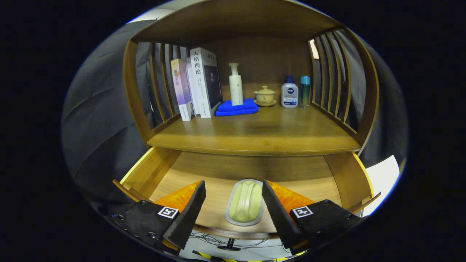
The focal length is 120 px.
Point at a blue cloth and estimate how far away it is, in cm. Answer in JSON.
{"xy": [246, 108], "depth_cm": 35.4}
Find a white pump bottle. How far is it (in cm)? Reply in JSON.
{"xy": [235, 77], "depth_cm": 35.3}
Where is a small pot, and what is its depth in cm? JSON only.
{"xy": [264, 95], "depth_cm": 37.4}
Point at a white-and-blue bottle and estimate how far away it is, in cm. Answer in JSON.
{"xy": [290, 93], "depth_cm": 35.6}
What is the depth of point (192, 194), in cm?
9.9
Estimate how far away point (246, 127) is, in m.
0.28
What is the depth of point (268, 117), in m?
0.32
